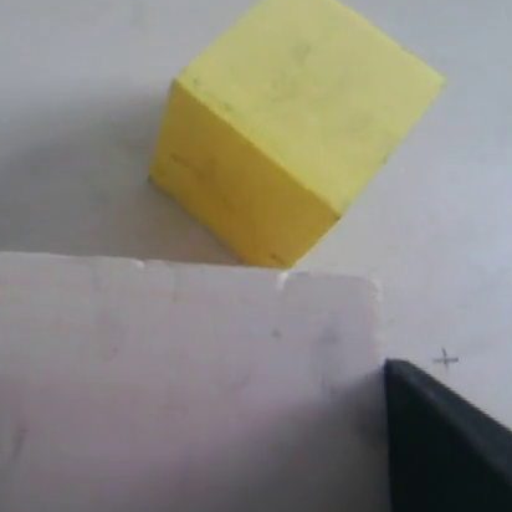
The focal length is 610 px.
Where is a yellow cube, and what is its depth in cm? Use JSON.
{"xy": [291, 109], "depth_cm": 16.8}
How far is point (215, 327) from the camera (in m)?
0.10
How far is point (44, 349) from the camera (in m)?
0.10
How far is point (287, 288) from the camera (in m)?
0.10
